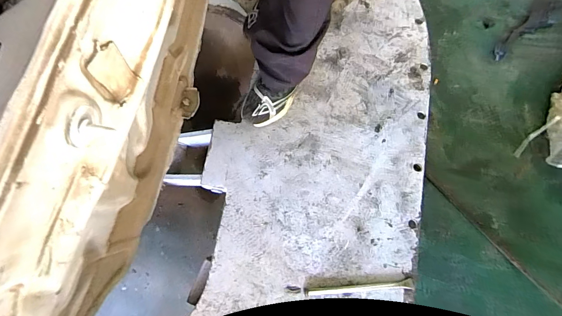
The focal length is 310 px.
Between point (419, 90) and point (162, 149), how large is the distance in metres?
0.697

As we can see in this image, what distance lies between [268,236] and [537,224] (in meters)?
1.153

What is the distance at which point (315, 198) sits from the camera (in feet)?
2.607

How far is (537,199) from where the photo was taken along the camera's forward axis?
1.261 m

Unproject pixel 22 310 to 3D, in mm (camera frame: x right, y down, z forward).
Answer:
(-181, 107, 218)

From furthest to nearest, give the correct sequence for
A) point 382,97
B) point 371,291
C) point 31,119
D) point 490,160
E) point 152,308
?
point 490,160, point 152,308, point 382,97, point 371,291, point 31,119

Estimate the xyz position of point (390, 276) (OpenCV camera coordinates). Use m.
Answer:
(0.262, 0.285, 0.747)

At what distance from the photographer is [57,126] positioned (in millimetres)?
197

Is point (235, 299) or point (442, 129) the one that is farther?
point (442, 129)

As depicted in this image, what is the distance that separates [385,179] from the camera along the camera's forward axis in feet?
2.629

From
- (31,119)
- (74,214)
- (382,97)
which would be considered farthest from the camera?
(382,97)

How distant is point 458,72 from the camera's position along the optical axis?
1.441 meters

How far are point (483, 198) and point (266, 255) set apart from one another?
3.490ft

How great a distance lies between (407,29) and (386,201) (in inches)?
19.91

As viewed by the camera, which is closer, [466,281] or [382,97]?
[382,97]

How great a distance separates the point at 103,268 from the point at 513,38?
6.181 ft

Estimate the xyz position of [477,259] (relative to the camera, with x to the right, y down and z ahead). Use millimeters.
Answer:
(784, 402, 1239)

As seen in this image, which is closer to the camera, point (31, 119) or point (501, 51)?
point (31, 119)

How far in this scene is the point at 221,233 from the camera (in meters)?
0.778

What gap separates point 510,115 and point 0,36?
5.609ft

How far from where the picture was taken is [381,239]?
0.766 m

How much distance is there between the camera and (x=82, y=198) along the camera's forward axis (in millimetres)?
243

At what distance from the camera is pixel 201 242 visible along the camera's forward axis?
1279 mm
